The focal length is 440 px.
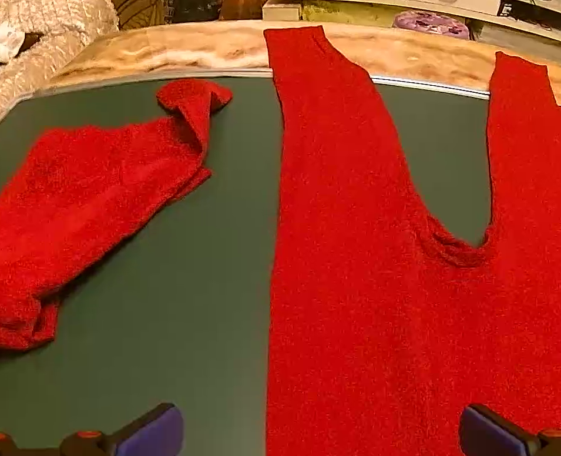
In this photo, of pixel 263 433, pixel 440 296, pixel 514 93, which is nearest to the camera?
pixel 263 433

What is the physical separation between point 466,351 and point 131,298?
0.831ft

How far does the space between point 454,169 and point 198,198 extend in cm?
25.5

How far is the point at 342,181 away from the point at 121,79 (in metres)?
0.411

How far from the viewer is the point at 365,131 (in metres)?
0.460

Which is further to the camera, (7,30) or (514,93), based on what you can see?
(7,30)

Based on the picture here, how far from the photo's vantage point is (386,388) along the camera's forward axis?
25.7cm

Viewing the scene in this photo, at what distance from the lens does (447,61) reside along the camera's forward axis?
65.0 centimetres

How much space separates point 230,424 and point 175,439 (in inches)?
5.62

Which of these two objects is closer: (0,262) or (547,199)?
(0,262)

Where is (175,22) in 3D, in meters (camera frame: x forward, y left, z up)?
(2.069, 0.564, 1.100)

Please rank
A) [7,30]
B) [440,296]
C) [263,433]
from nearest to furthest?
[263,433] → [440,296] → [7,30]

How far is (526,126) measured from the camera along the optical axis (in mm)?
482

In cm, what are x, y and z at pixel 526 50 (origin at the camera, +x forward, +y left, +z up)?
(176.9, -116.5, 92.7)

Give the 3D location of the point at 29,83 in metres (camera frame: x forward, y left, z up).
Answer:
(1.007, 0.690, 0.420)

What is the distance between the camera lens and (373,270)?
0.325 meters

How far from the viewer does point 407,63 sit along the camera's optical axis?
0.636m

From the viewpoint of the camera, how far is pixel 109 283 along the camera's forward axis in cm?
33.4

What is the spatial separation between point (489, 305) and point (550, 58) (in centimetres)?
209.1

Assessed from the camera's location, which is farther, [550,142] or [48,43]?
[48,43]

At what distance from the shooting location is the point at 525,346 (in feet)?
0.888

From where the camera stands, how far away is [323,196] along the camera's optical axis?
1.266ft

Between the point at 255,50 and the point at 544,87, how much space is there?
18.71 inches
